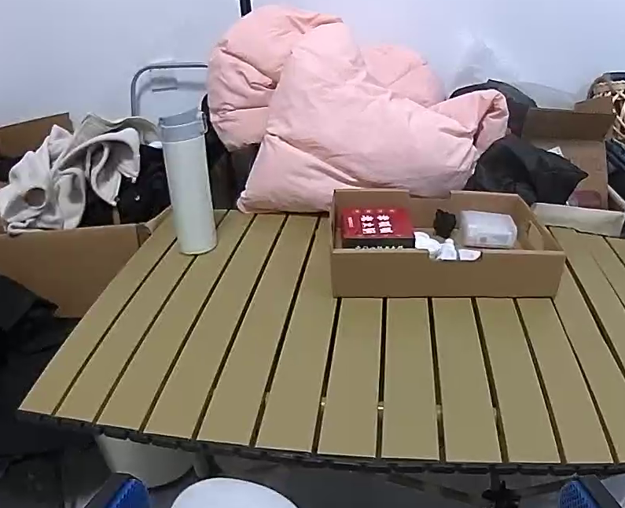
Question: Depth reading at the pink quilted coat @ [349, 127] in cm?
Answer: 77.4 cm

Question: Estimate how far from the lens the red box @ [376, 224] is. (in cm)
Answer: 71.5 cm

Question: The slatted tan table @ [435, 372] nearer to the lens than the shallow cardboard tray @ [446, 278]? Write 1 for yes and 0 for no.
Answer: 1

